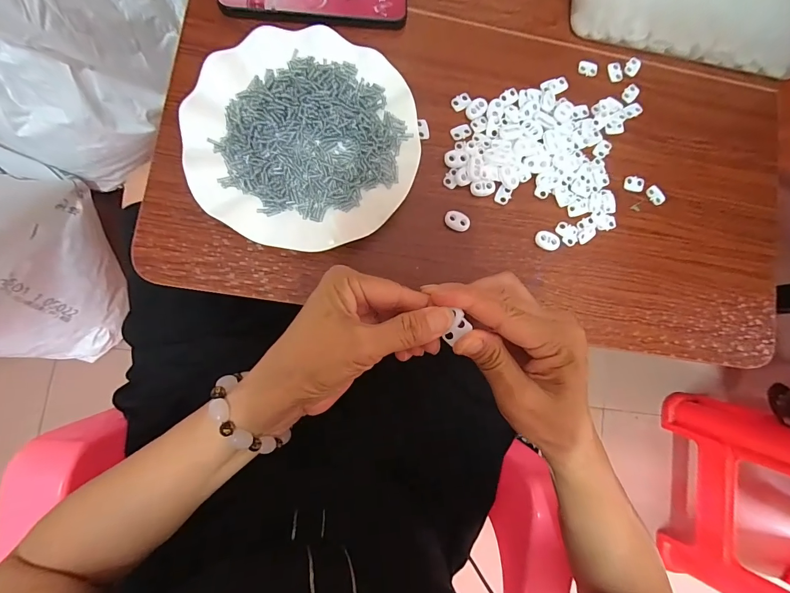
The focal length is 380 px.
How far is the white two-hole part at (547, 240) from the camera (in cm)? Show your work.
Opposite edges: (534, 241), (560, 241)
Actual span ≈ 2.4 cm
Span in pixels = 560 − 534 = 26 px
Distance = focal length × actual span / span in pixels = 380 × 2.4 / 26 = 35.1 cm
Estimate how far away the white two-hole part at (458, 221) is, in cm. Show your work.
Opposite edges: (444, 221), (470, 221)
Actual span ≈ 2.3 cm
Span in pixels = 470 − 444 = 26 px
Distance = focal length × actual span / span in pixels = 380 × 2.3 / 26 = 33.6 cm
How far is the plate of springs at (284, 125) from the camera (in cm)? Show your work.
Opposite edges: (180, 139), (419, 139)
Actual span ≈ 20.0 cm
Span in pixels = 419 − 180 = 239 px
Distance = focal length × actual span / span in pixels = 380 × 20.0 / 239 = 31.8 cm
